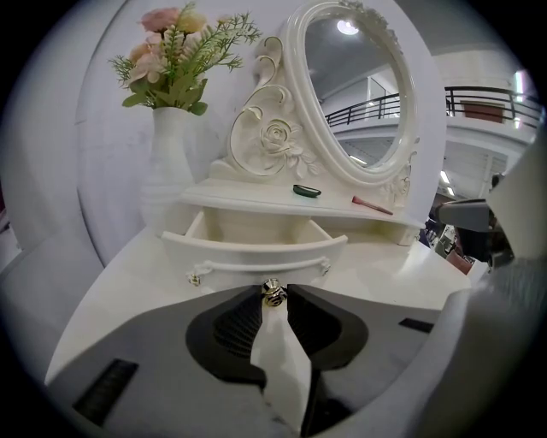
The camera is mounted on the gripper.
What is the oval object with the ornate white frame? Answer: It is a mirror.
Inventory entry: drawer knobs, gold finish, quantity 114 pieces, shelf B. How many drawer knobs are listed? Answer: The entry lists 114 pieces.
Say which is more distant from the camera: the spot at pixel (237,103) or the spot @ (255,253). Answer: The spot at pixel (237,103)
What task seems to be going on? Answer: Opening or closing a drawer
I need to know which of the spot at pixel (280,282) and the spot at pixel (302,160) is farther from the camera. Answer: The spot at pixel (302,160)
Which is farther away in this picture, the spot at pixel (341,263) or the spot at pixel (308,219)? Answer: The spot at pixel (341,263)
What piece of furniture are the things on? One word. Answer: Dresser
